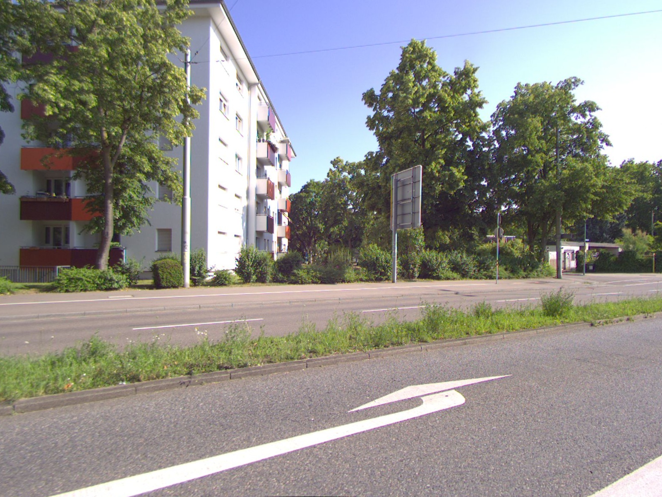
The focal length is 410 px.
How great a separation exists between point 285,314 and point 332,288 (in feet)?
21.9

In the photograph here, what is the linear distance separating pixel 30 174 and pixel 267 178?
50.1ft

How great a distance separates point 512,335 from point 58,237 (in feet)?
79.6

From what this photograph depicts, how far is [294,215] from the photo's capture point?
213 ft

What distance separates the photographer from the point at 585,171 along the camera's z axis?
2697 centimetres

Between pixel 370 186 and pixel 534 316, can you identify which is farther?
pixel 370 186

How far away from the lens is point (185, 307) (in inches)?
445

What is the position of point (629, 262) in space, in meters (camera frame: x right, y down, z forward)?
(30.69, 1.42, 43.54)

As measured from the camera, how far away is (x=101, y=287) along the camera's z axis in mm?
14857

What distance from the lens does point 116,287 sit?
15.0 meters

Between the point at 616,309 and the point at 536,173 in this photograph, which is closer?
the point at 616,309

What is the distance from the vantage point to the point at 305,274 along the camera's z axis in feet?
65.1

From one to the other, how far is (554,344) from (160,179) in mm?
16072

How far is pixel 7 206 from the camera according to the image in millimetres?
21866

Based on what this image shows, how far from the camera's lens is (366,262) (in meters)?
22.6

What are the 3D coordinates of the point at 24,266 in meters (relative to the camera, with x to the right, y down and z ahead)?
(-16.63, 0.90, 21.32)

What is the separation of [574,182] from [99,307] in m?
28.7

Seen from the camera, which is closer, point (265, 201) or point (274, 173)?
point (265, 201)

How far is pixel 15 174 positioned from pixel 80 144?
888 centimetres

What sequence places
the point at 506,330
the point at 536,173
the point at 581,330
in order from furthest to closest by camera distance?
the point at 536,173 → the point at 581,330 → the point at 506,330

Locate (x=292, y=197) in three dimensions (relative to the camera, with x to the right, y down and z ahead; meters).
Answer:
(-6.54, -8.27, 68.76)

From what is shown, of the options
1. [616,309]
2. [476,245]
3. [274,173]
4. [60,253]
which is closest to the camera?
[616,309]

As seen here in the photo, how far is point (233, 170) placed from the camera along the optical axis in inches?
1068
